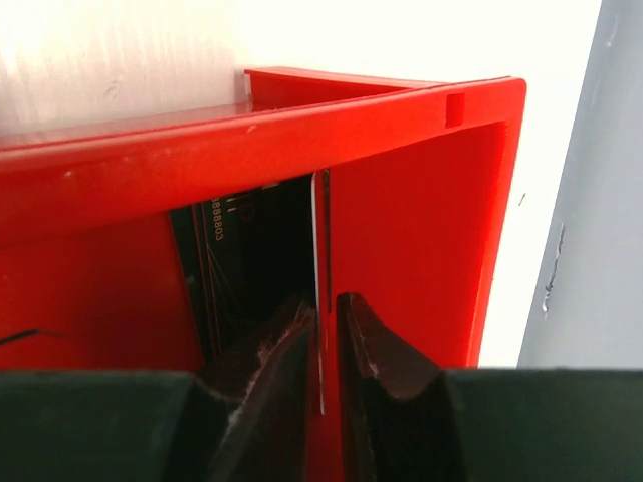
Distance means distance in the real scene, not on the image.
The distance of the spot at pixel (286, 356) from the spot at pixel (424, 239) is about 0.070 m.
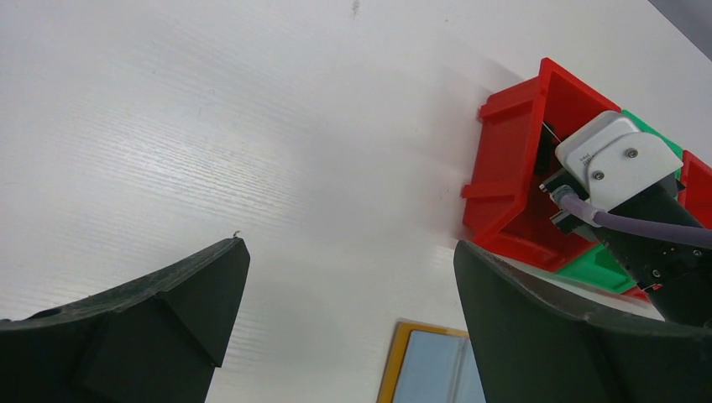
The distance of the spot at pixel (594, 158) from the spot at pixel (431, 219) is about 0.165 m.
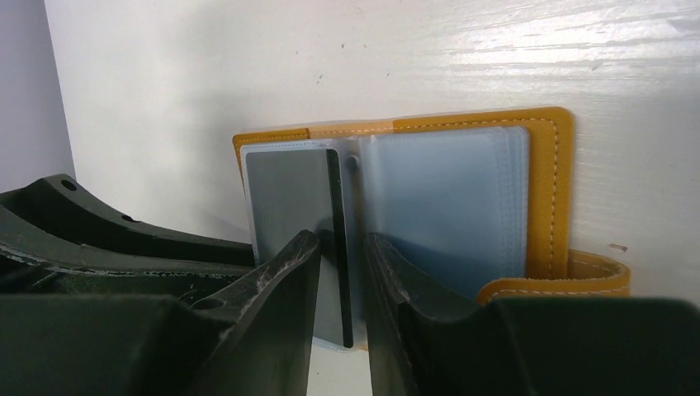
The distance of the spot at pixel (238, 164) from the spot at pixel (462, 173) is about 0.142 m.
